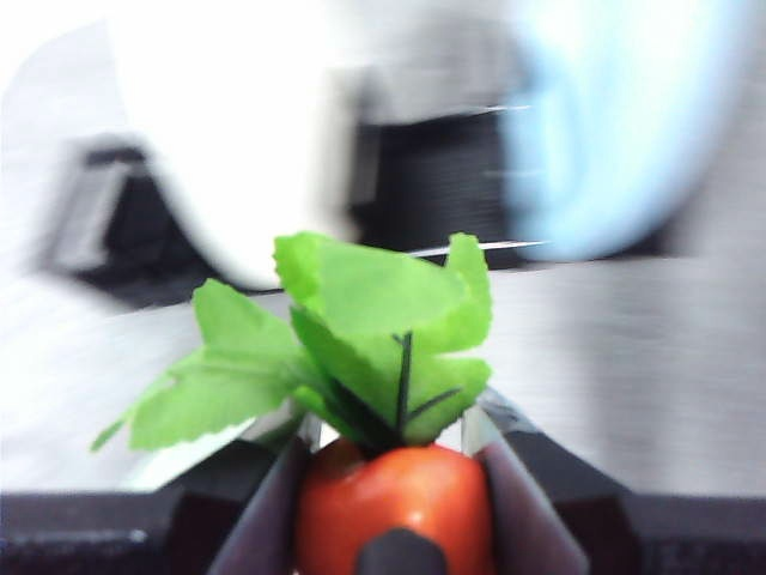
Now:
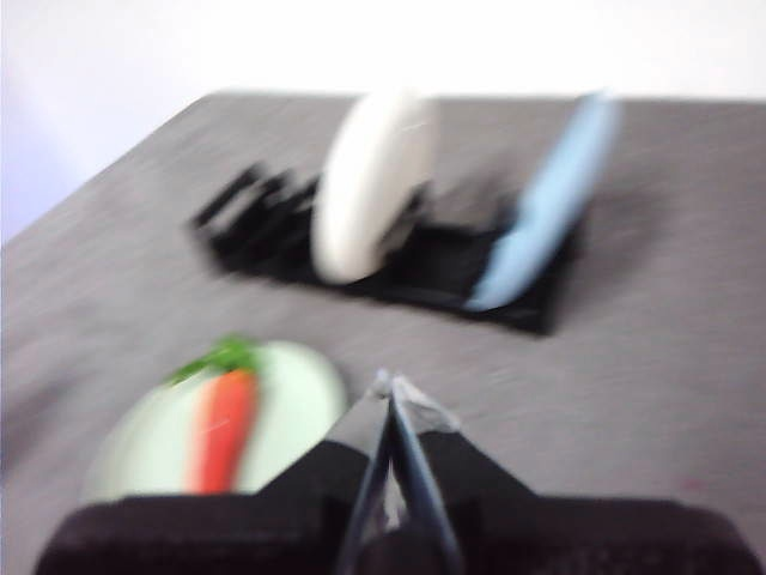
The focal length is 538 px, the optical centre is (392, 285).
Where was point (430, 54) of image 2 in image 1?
out of view
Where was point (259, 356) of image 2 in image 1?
hidden
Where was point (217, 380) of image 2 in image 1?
hidden
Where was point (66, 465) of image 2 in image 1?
out of view
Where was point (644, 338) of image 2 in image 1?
out of view
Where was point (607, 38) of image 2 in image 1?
out of view
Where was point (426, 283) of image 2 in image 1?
[430, 227]
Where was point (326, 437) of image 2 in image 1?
on the gripper
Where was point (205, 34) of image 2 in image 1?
out of view
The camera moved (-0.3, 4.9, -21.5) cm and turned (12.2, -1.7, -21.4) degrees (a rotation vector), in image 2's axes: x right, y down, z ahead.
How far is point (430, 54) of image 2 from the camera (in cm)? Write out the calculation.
Same point in image 1: out of view, so can't triangulate
Depth by eye ~ 81.4 cm
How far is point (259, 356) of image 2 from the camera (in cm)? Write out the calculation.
Same point in image 1: hidden, so can't triangulate
Depth by eye ~ 51.2 cm
